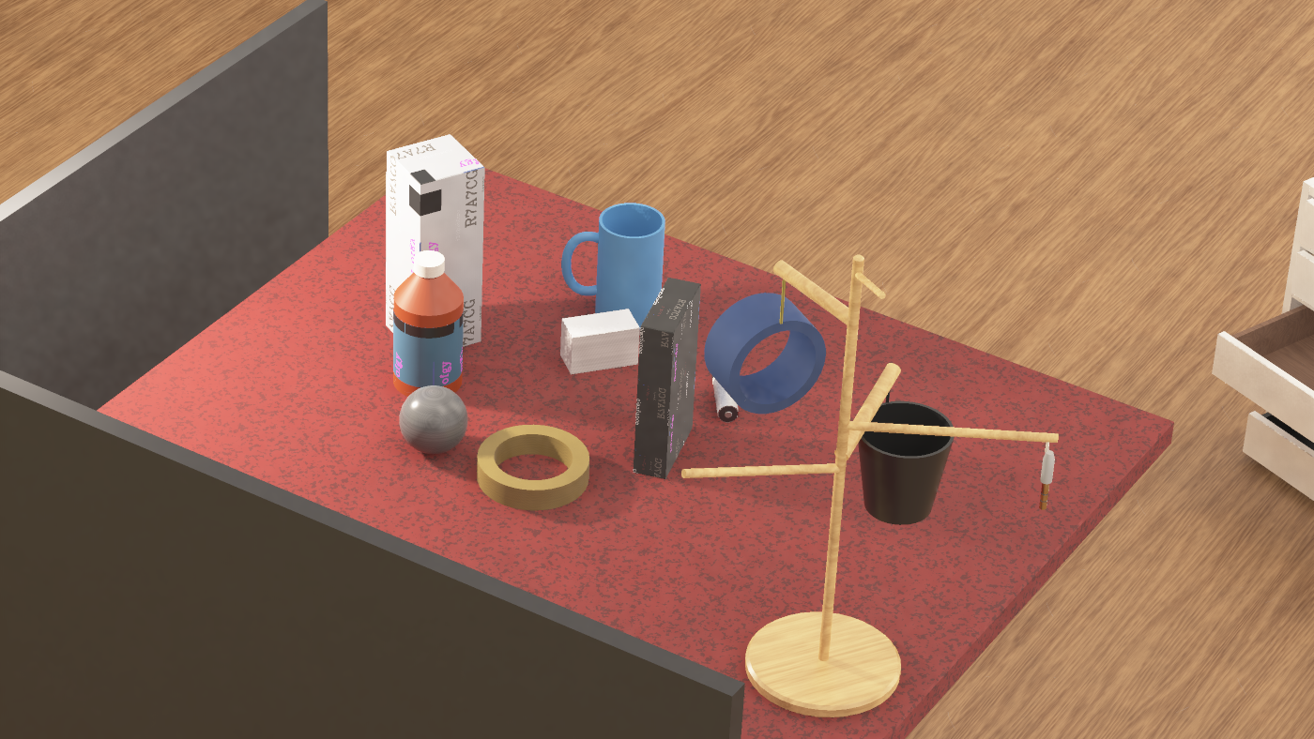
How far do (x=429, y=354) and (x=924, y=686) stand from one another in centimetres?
63.2

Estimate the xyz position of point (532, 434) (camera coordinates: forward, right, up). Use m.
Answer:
(3.732, -0.121, -0.063)

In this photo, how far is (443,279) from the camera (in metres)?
3.765

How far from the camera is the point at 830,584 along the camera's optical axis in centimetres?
342.8

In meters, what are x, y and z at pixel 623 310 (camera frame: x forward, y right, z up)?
(3.878, -0.034, 0.059)

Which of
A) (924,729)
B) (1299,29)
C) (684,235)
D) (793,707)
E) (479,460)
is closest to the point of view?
(793,707)

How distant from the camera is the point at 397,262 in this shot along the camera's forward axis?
3850 millimetres

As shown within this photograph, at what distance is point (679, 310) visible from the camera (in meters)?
3.654

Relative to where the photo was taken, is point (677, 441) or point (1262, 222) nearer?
point (677, 441)

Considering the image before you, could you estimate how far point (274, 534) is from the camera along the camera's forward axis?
3.239 m

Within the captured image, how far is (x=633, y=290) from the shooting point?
153.66 inches

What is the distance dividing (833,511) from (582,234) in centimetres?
62.2

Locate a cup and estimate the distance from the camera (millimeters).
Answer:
(903, 463), 3357 millimeters

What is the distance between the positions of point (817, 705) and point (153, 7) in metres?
3.140

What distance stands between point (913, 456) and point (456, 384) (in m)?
0.633

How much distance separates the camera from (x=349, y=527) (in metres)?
3.197

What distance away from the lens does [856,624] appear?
11.563 ft

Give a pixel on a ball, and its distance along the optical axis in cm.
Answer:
(434,419), 369.4 cm
